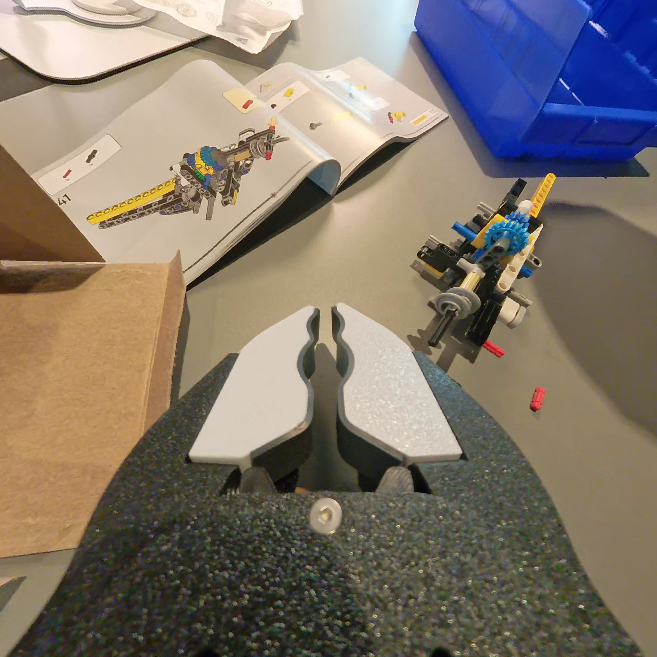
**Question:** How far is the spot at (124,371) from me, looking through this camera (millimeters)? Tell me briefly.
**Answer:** The spot at (124,371) has a depth from the camera of 140 millimeters.

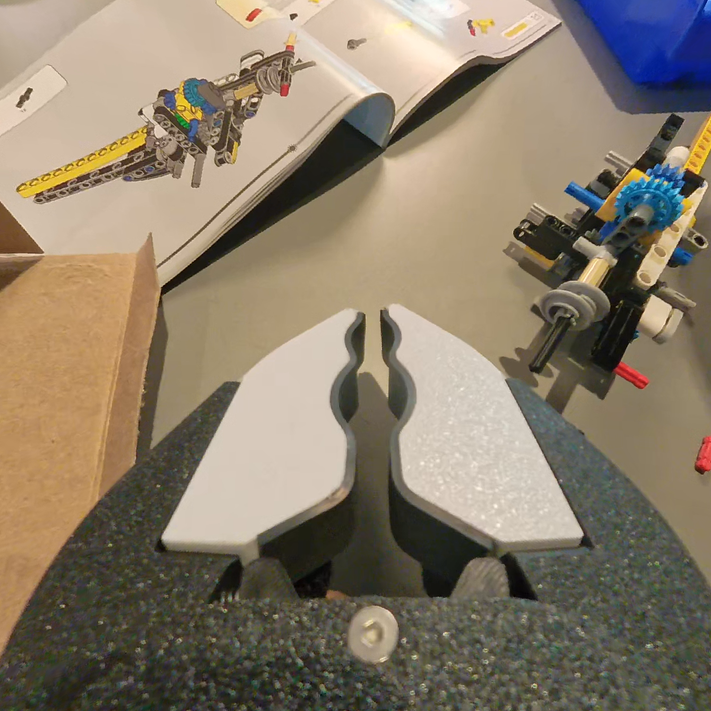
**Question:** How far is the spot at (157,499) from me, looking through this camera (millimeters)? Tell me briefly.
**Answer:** The spot at (157,499) has a depth from the camera of 72 millimeters.

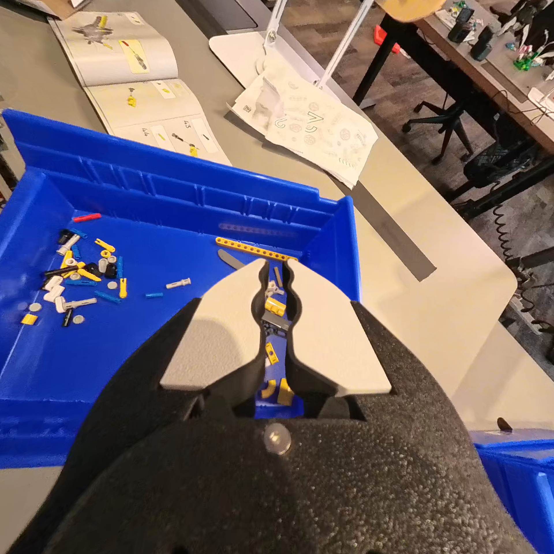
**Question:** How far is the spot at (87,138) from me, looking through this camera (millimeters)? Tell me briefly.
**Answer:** The spot at (87,138) has a depth from the camera of 180 millimeters.

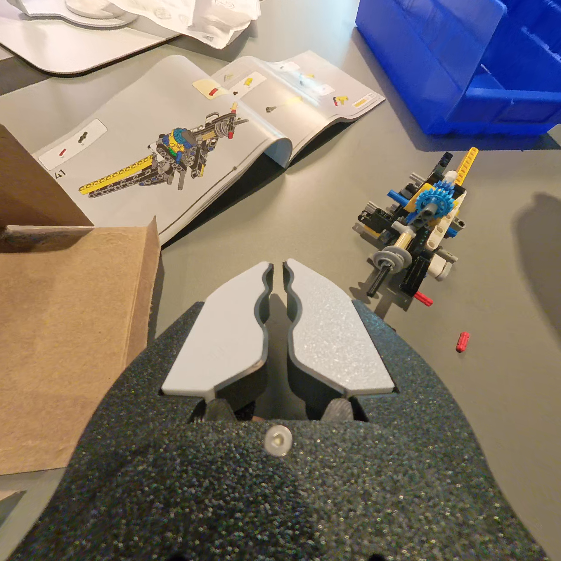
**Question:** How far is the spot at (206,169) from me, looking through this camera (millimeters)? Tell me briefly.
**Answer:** The spot at (206,169) has a depth from the camera of 177 millimeters.

